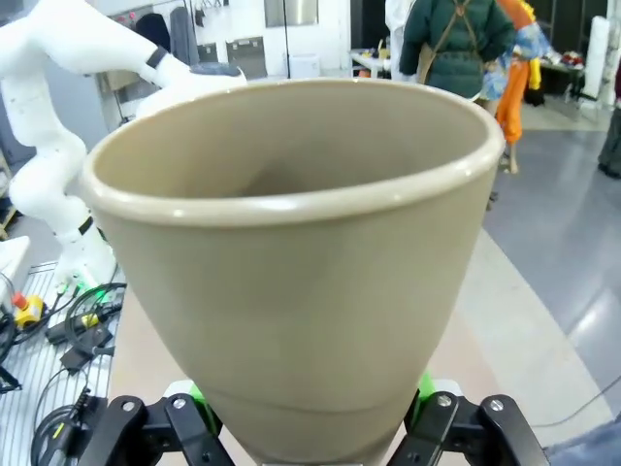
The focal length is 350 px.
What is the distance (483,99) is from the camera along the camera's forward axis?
182.2cm

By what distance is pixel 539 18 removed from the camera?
3.594 meters

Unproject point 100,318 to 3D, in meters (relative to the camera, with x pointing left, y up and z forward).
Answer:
(0.516, -0.180, 0.736)

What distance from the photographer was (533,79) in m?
2.017

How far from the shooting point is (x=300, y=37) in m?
3.449

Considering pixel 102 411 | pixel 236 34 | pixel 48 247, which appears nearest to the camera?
pixel 102 411

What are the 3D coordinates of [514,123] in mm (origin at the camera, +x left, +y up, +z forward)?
(-1569, 939, 2288)

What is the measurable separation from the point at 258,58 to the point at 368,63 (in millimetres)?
1452

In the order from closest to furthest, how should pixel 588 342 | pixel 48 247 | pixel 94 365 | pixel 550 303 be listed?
pixel 94 365 → pixel 588 342 → pixel 550 303 → pixel 48 247

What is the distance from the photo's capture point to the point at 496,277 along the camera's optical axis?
174.2 centimetres

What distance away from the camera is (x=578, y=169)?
266.3 cm

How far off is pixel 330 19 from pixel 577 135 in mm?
3299

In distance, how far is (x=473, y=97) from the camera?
161.0cm

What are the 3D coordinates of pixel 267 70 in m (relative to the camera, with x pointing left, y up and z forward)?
(0.506, 1.985, 3.629)

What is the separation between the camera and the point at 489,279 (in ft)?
5.701

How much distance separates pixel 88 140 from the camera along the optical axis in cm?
332.5

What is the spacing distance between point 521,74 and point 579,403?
2.116 meters

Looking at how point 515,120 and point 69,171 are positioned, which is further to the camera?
point 515,120

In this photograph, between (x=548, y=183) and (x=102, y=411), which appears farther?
(x=548, y=183)

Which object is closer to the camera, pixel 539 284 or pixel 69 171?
pixel 69 171

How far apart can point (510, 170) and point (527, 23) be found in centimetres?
140.7

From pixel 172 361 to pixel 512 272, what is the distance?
1841mm

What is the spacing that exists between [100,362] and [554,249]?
93.42 inches
